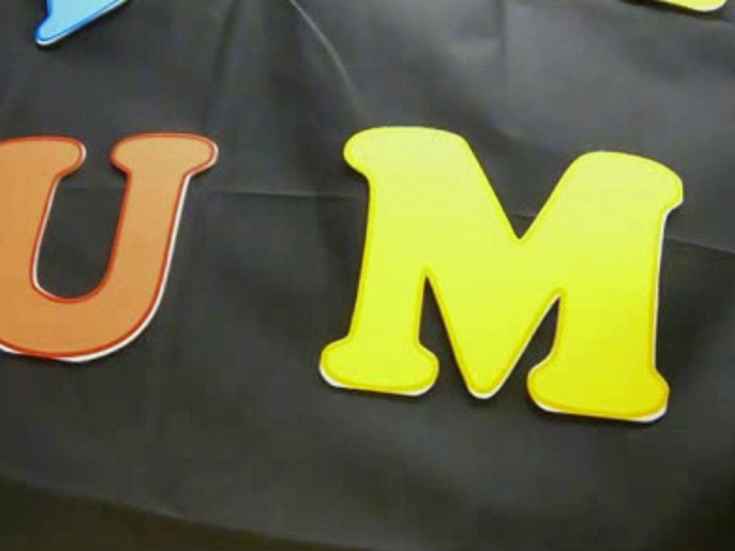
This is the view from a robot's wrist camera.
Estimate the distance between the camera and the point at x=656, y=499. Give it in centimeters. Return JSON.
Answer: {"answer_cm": 55.5}
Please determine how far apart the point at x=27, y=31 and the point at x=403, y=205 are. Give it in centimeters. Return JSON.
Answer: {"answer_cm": 61.0}
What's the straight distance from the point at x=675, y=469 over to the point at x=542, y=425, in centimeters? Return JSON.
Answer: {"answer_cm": 16.8}
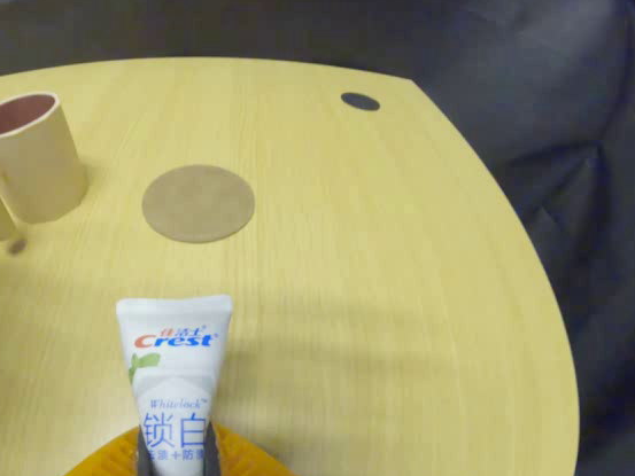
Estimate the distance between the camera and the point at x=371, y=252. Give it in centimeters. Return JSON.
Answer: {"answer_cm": 28.9}
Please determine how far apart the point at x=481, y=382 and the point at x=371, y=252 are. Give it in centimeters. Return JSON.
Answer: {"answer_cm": 14.2}
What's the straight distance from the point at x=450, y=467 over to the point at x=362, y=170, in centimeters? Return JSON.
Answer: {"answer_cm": 29.8}
